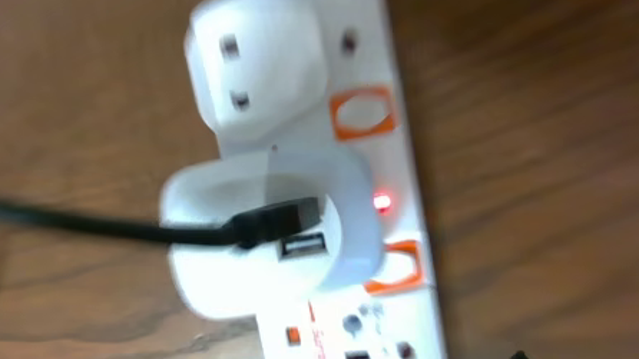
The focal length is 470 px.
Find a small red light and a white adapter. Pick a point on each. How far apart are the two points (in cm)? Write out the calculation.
Small red light: pixel (387, 199), depth ≈ 16.1 cm
White adapter: pixel (252, 42), depth ≈ 15.7 cm
Offset in the image plane ≈ 7.1 cm
Depth offset = 16.1 - 15.7 = 0.4 cm
Straight-line distance = √(offset in the image plane² + depth offset²) = √(7.1² + 0.4²) = 7.1 cm
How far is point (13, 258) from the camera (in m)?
0.239
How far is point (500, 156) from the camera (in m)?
0.170
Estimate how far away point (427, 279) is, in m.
0.165
